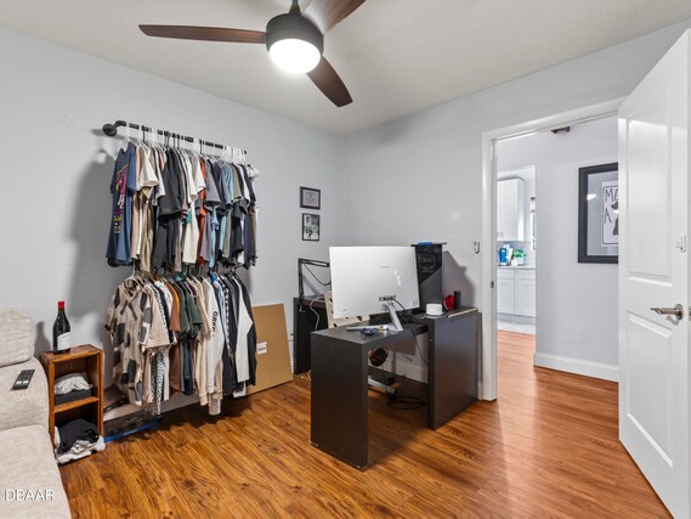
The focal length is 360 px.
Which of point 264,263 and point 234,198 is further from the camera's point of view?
point 264,263

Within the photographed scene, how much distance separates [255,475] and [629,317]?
7.65 feet

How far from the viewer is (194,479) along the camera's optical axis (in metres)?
1.95

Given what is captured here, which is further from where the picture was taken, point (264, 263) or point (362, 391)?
point (264, 263)

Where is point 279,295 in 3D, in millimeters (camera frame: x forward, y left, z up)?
(3555, 646, -357)

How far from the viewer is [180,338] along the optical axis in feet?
7.73

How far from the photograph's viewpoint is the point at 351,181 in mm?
4125

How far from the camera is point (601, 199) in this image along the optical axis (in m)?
3.51

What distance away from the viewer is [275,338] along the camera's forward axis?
3.38 m

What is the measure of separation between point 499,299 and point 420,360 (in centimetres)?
316

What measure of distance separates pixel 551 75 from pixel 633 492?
2656 millimetres

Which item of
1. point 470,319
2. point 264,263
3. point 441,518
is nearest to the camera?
point 441,518

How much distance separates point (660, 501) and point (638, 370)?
62 centimetres

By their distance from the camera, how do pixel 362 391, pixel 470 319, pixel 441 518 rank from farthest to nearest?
pixel 470 319, pixel 362 391, pixel 441 518

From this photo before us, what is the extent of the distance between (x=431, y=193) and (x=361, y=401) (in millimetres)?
2097

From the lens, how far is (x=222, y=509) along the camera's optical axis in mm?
1713

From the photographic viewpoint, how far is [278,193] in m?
3.54

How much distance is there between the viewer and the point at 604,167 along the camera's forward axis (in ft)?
11.4

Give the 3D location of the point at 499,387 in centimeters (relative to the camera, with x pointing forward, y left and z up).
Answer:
(326, -139, -115)

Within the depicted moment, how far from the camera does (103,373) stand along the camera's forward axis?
2.42 m

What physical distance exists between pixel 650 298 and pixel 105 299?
130 inches

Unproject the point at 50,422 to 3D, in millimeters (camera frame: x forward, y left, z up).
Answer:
(2018, 1648, -908)

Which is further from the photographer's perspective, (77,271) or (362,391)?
(77,271)
